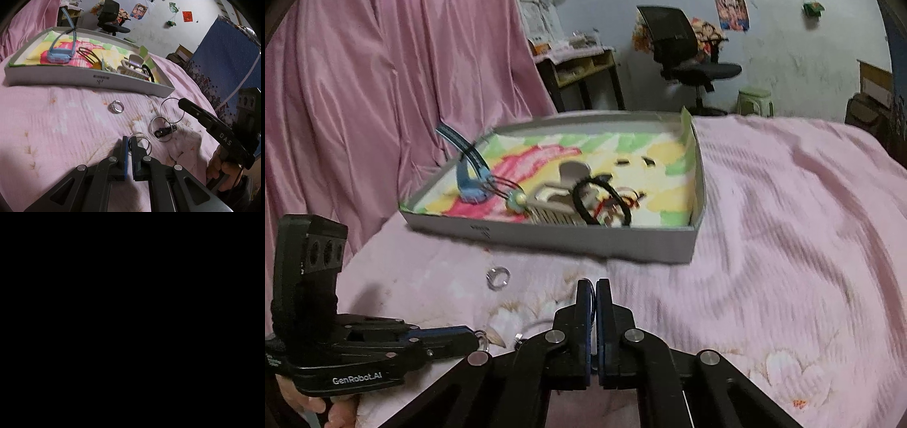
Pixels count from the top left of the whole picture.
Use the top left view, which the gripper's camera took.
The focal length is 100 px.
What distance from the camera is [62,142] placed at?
0.242 ft

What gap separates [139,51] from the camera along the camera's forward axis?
0.327 metres

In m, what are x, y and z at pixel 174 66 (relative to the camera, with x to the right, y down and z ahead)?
(0.288, -0.299, 0.533)

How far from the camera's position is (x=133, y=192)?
7.5 centimetres

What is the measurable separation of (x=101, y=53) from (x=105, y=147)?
225mm

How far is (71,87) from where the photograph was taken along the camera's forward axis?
0.120m

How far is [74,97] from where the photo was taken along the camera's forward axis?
113mm

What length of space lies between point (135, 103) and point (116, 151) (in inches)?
3.65

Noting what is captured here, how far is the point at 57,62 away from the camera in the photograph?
127mm

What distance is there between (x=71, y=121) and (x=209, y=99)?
1.255 m

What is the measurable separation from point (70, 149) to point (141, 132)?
91mm

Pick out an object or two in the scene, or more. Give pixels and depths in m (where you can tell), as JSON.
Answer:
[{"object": "silver hoop ring", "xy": [143, 140]}, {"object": "blue watch", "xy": [60, 54], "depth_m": 0.122}, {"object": "black clasp", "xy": [161, 130], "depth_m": 0.151}, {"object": "thick silver ring", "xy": [117, 107]}, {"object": "blue patterned board", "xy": [225, 65]}, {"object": "large thin wire hoop", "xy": [172, 111]}]

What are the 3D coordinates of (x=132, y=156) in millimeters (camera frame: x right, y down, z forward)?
(3, 38, 82)

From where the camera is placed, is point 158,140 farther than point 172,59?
No

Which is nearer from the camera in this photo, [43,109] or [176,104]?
[43,109]

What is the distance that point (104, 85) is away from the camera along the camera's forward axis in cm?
14.5

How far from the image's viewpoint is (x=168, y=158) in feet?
0.415

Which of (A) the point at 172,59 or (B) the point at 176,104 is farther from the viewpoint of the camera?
(A) the point at 172,59
